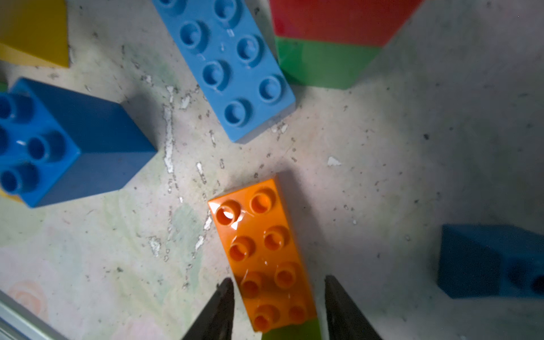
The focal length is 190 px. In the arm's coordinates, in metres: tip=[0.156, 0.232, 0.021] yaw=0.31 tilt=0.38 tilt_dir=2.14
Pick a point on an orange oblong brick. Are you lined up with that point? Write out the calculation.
Orange oblong brick: pixel (262, 252)
Where the gripper would land: (276, 285)
Offset right in the picture ≈ -0.005 m
Offset up in the picture ≈ 0.020 m
Picture right, in the arm's axes = (cos(yaw), sin(yaw)) = (cos(0.31), sin(0.31)) = (0.952, 0.305)
Picture up, in the arm's axes = (-sin(yaw), cos(yaw)) = (-0.305, 0.952)
Move = offset right × picture right + offset up × picture up = -0.005 × (0.952, 0.305) + 0.020 × (-0.305, 0.952) = (-0.011, 0.018) m
Target = tip + move = (0.156, 0.232) + (-0.011, 0.018) = (0.145, 0.250) m
Distance to move = √((-0.011)² + 0.018²) = 0.021 m
Lined up (within 0.02 m)? 0.021 ≥ 0.02, so no
